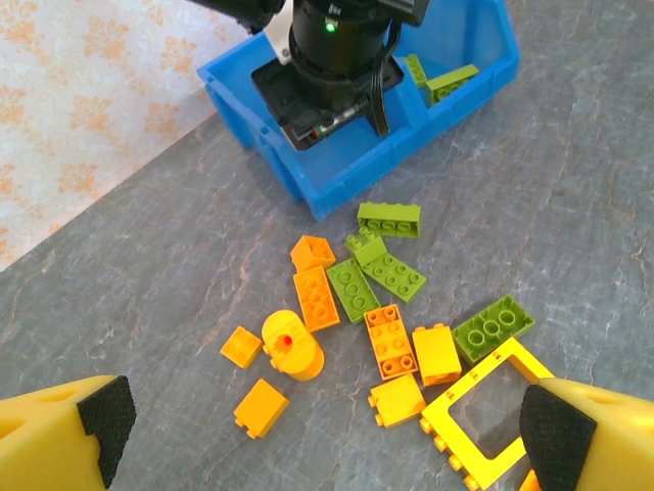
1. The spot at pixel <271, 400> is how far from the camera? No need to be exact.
Around 35 cm.
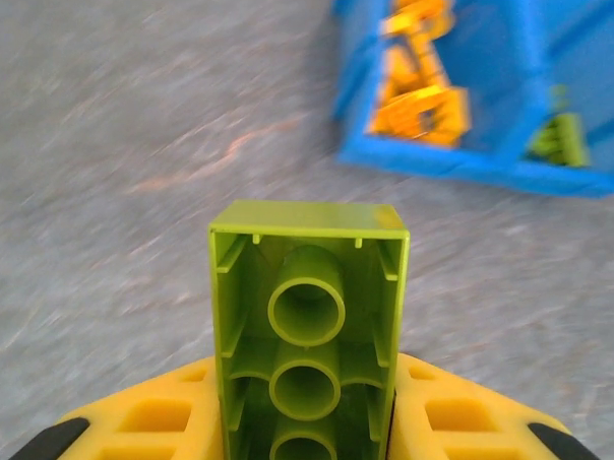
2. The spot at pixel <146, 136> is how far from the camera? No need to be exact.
Around 35 cm.
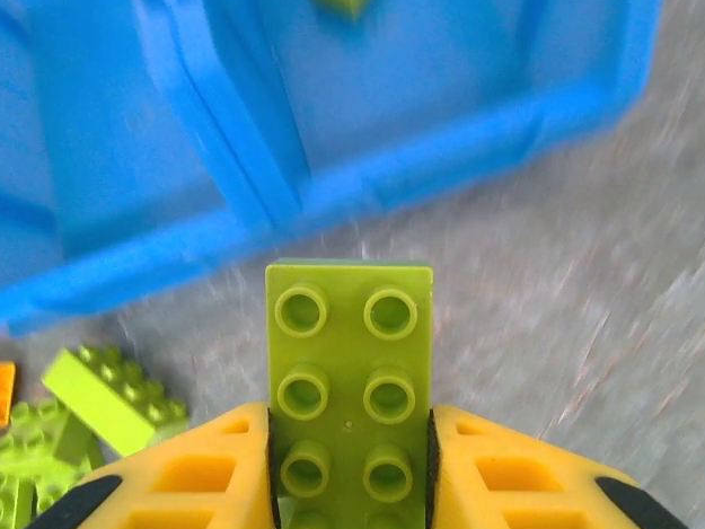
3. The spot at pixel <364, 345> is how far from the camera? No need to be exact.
Around 8 cm.
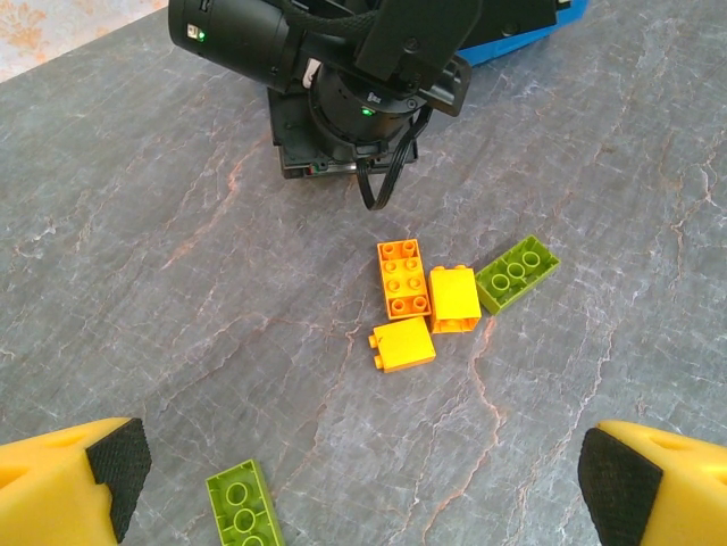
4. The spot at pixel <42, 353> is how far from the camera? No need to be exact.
Around 34 cm.
